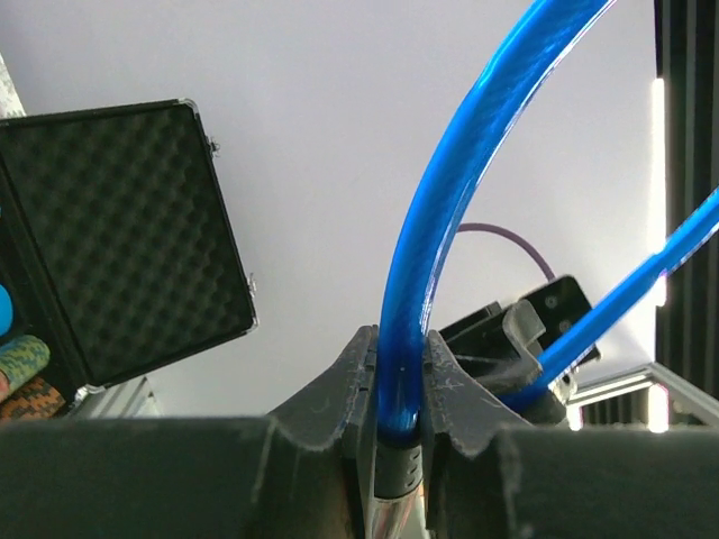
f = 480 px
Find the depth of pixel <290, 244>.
I'd say 79.7cm.

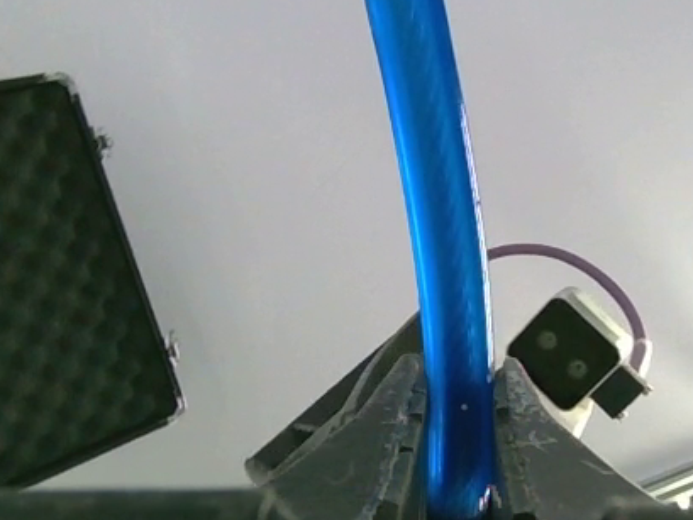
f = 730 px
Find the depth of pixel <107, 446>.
I'd say 63.7cm.

